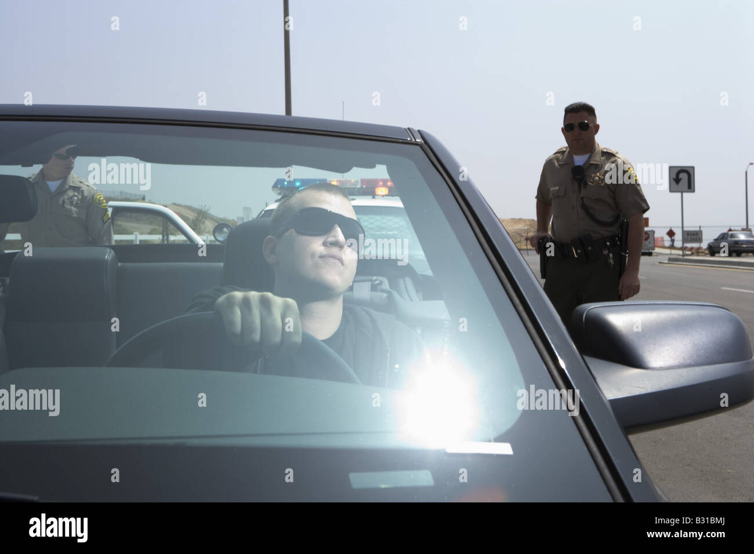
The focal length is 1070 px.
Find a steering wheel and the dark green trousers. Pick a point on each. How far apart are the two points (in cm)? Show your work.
Steering wheel: pixel (218, 331), depth ~ 170.3 cm
Dark green trousers: pixel (580, 283), depth ~ 447.0 cm
Gap across the image ~ 110.2 cm
Depth gap = 447.0 - 170.3 = 276.7 cm
Total distance = sqrt(gap across the image**2 + depth gap**2) = sqrt(110.2**2 + 276.7**2) = 297.8 cm
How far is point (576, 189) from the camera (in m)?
4.457
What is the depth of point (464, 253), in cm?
176.3
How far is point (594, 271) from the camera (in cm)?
442.0
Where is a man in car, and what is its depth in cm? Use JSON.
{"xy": [316, 294], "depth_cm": 180.1}
